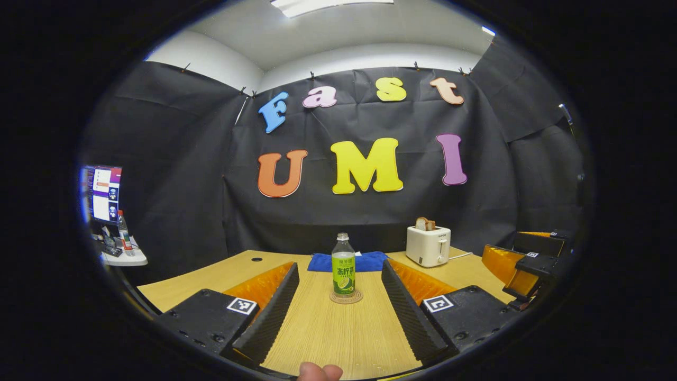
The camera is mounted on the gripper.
Distance between point (254, 292) and point (267, 109) please
(Unit: cm) Round it.
130 centimeters
What distance separates point (292, 291) from the camera? (Unit: cm) Round it.
11 centimeters
From the camera's point of view, is point (421, 279) or point (285, 257) farther away?
point (285, 257)
